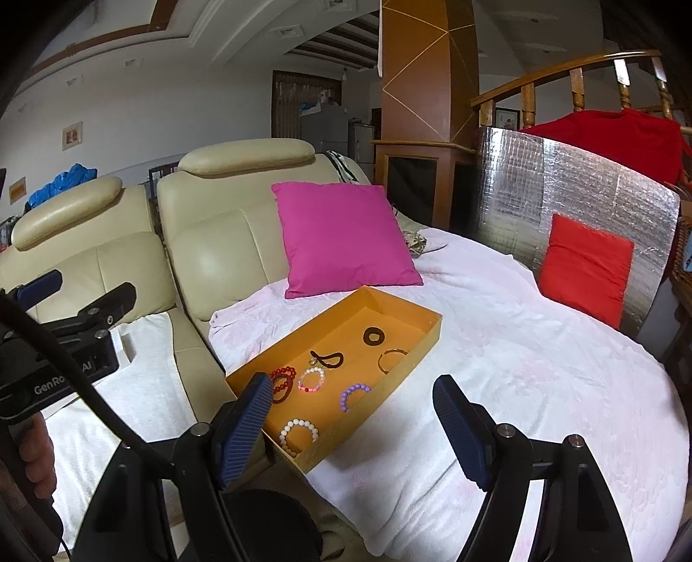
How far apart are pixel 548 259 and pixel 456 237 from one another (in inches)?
15.84

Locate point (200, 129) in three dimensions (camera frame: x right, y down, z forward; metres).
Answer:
(-2.303, -2.692, 2.924)

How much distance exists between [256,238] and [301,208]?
0.156m

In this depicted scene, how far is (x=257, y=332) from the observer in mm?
582

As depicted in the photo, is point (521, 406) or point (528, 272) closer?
point (521, 406)

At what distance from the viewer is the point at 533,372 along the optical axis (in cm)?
42.9

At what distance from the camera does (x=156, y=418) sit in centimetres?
34.3

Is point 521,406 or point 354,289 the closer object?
point 521,406

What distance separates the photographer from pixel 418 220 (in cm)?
118.1

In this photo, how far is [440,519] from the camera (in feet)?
0.794

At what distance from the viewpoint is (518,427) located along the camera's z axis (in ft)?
1.087

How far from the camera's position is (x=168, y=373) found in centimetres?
43.2

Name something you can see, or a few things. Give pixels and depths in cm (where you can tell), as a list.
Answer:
- thin gold bangle [391, 360]
- purple bracelet [352, 394]
- orange tray [421, 342]: 43.9 cm
- black ring [372, 336]
- red cushion [583, 268]
- white bead bracelet [299, 430]

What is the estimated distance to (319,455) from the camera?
31.9 cm

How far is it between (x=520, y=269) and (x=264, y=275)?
0.813m

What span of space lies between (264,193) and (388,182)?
0.668m

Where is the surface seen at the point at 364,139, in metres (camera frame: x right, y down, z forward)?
(0.279, -3.225, 4.467)

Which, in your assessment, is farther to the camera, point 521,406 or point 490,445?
point 521,406
